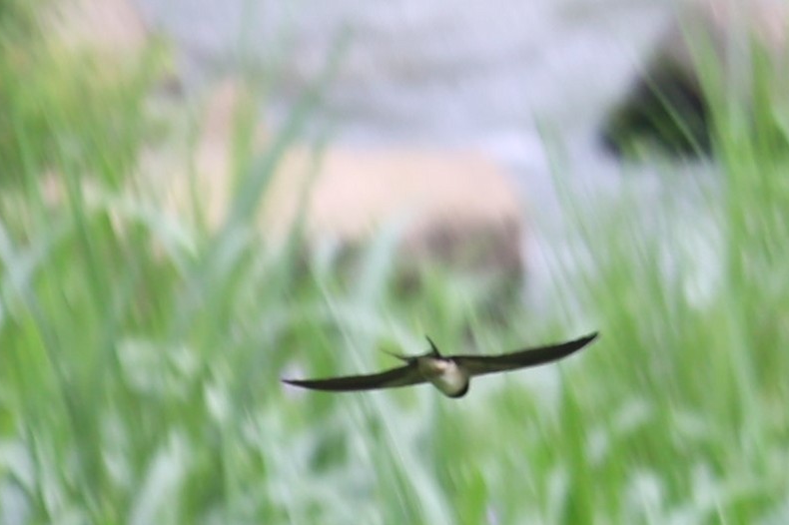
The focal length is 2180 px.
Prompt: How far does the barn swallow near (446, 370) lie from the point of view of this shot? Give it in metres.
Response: 2.1

